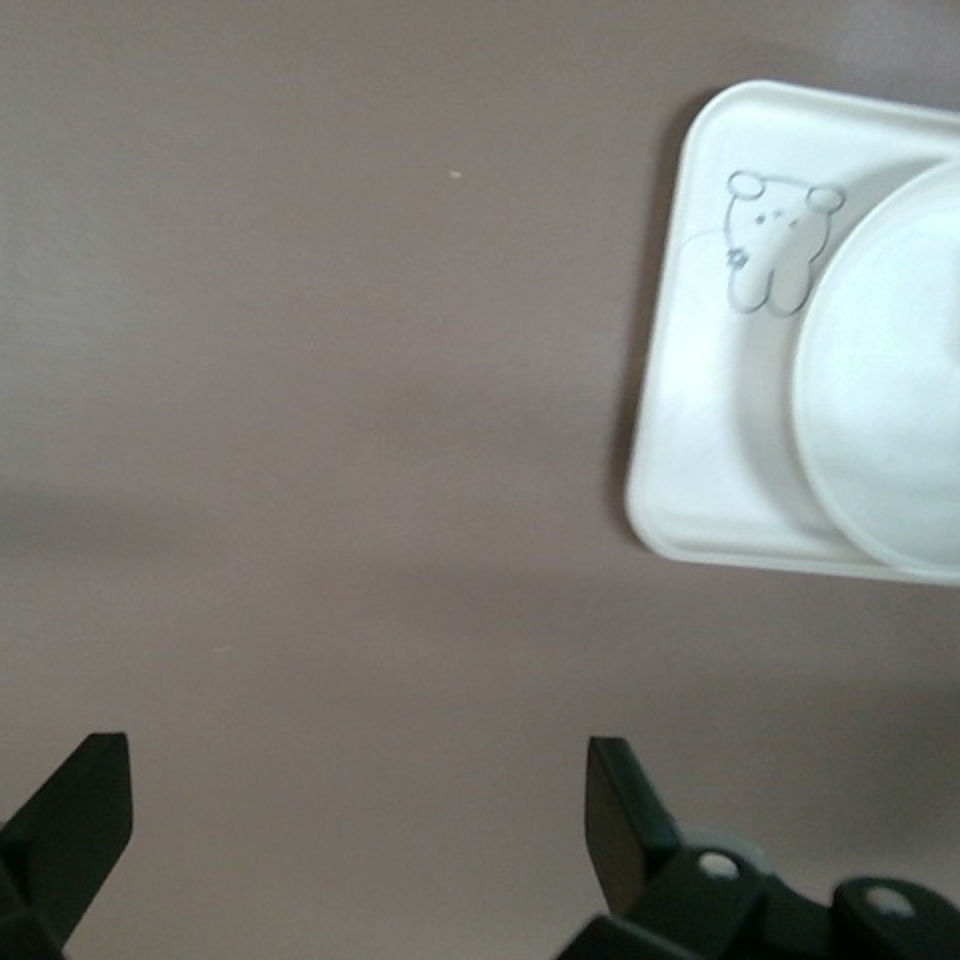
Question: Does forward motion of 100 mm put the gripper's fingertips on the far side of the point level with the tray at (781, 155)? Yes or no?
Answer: No

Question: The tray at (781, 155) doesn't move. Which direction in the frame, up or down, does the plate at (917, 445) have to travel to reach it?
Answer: Up

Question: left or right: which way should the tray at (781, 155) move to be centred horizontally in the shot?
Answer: Left

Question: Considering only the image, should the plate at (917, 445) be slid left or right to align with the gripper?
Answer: Left

